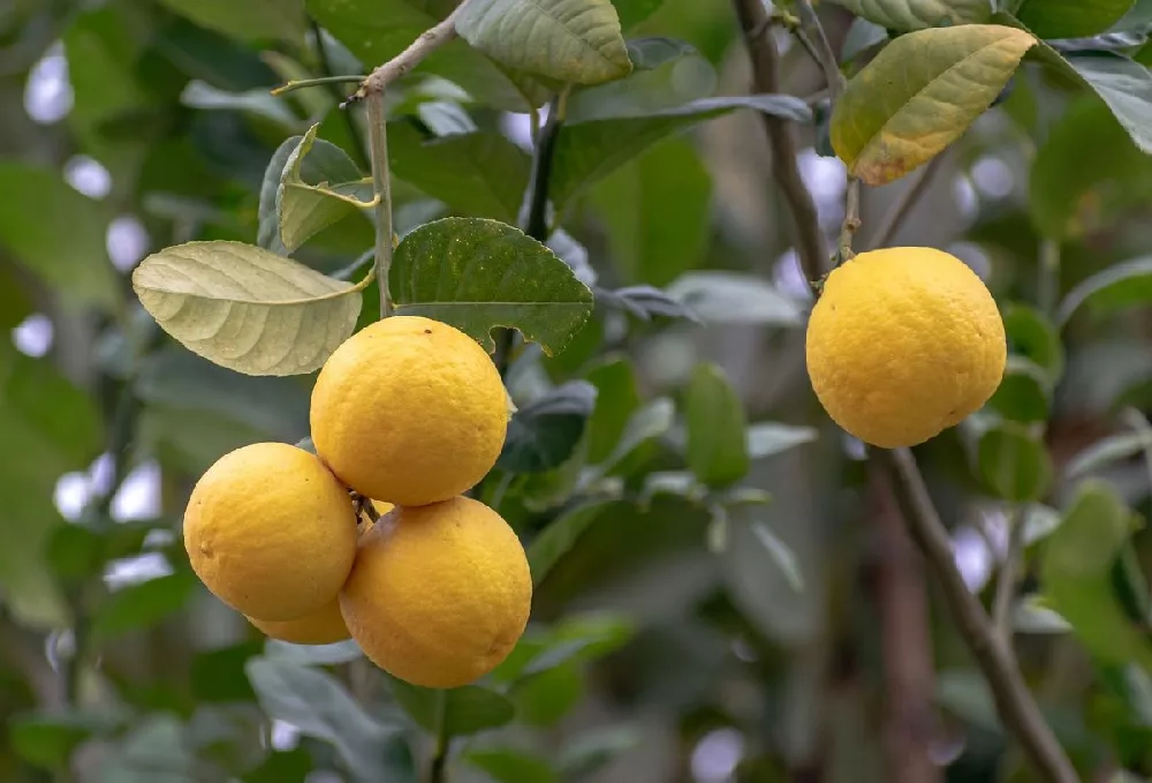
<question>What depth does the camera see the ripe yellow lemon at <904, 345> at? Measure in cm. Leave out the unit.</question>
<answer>66.0</answer>
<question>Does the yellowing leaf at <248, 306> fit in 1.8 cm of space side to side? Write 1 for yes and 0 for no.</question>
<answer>0</answer>
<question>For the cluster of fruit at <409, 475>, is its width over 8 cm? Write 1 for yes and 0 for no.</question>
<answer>1</answer>
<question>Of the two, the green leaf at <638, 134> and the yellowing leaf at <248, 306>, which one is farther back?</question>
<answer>green leaf</answer>
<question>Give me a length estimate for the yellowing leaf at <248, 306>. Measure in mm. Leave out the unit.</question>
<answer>78</answer>
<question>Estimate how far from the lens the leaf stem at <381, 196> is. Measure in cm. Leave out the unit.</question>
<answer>67.1</answer>
